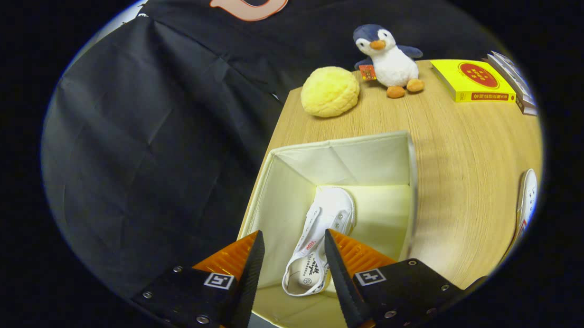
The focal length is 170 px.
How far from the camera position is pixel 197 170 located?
0.74 m

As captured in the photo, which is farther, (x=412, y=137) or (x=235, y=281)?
(x=412, y=137)

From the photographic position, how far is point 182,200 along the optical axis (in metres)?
0.67

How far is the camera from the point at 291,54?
0.64m

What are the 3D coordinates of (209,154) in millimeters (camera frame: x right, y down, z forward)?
(-412, -55, 795)

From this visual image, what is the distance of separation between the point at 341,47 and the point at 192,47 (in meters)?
0.72

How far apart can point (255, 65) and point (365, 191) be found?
0.84m

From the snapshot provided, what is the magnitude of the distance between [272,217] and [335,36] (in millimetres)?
710

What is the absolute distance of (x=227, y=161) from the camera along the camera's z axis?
0.88 m

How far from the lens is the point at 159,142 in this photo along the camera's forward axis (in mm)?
600

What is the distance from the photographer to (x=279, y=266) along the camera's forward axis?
10.53 inches

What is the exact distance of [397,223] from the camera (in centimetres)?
23.5

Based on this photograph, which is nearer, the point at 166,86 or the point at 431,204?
the point at 431,204

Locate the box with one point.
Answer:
(382, 213)

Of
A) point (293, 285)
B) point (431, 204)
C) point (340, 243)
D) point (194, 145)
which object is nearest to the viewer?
point (340, 243)

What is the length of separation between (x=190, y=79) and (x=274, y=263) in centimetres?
93.2

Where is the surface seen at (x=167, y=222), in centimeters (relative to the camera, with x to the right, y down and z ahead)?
(-56.7, 30.9, 59.4)

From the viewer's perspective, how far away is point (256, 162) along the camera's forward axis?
102.1cm
